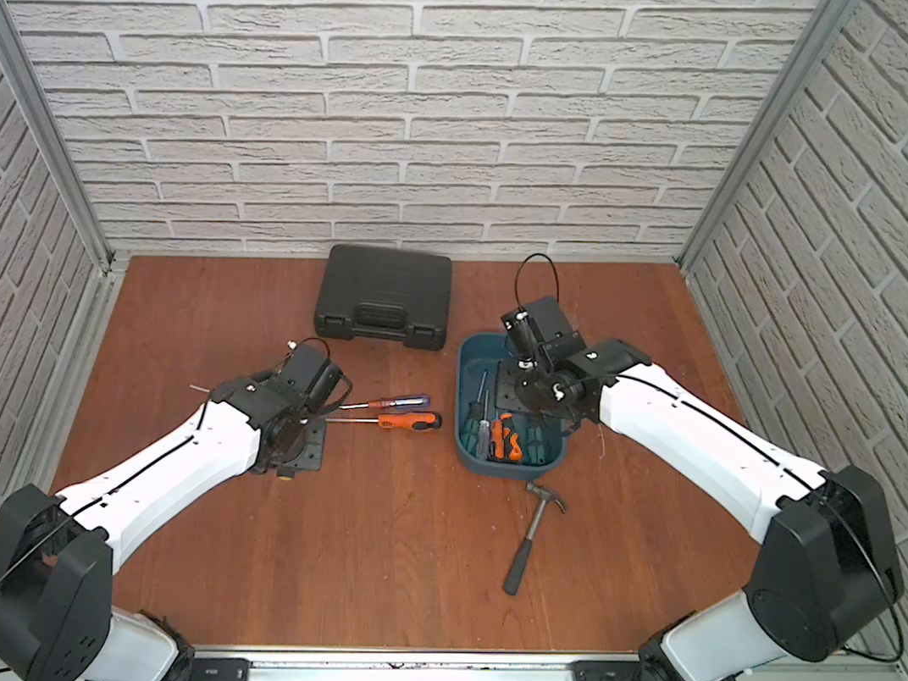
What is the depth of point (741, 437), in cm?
50.8
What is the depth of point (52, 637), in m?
0.422
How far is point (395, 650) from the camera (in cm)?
80.3
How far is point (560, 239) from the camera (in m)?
1.241
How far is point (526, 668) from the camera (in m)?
0.787
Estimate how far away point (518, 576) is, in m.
0.845
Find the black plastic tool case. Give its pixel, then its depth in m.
(352, 276), 1.164 m
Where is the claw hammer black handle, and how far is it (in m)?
(514, 578), 0.844 m
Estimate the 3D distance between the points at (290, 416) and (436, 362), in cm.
50.2
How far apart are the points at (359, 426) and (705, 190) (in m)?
0.780
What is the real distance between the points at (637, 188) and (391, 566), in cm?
80.9
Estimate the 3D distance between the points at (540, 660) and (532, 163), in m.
0.787
